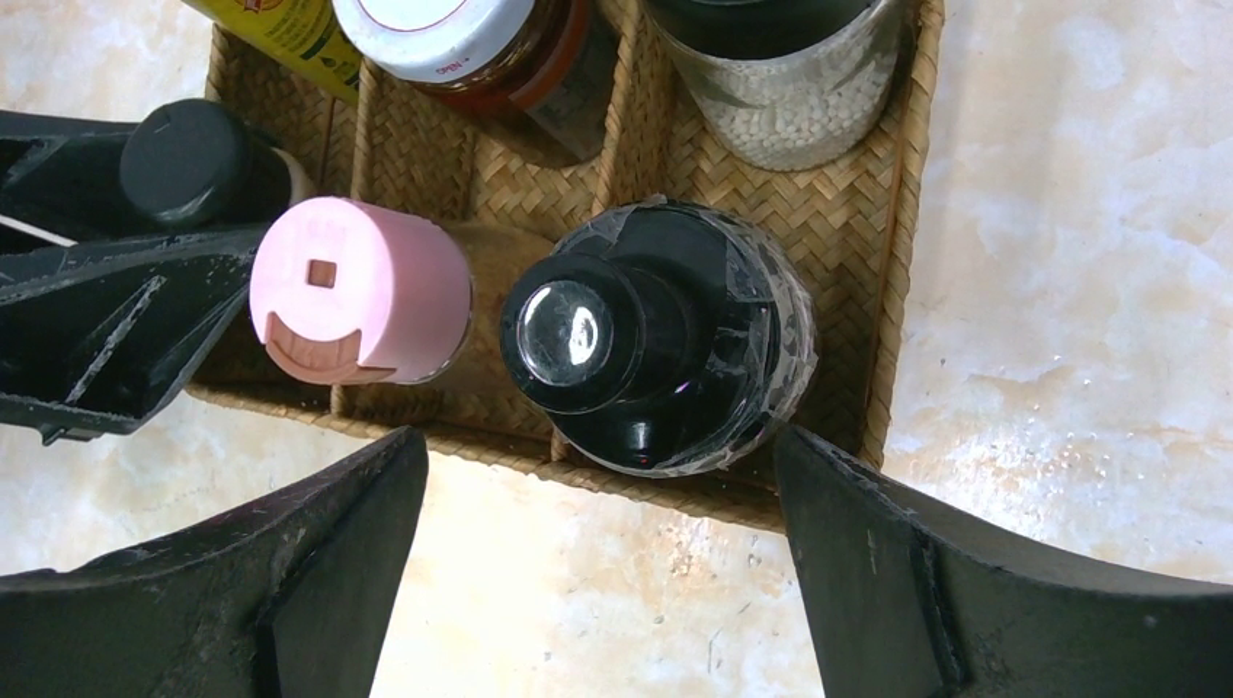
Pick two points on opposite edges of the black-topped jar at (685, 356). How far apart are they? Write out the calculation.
True span ~ 5.7 cm
Edge pixels: (571, 234), (763, 438)
Apparent span = sqrt((763 - 571)**2 + (438 - 234)**2) = 280 px
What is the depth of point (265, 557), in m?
0.079
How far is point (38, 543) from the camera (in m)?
0.358
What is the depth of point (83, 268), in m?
0.167
